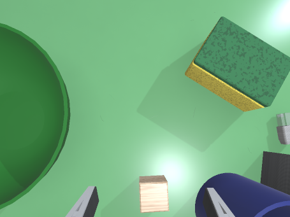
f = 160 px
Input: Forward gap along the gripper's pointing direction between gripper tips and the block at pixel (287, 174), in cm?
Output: ~5.5 centimeters
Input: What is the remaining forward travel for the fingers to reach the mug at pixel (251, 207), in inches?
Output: ~0.4 inches
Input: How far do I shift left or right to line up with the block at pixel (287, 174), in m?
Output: right: 0.135 meters
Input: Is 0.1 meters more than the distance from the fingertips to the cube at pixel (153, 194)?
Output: yes
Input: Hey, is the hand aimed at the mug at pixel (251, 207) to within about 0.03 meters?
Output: no
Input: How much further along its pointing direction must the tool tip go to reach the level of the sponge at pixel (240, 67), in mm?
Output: ~100 millimeters
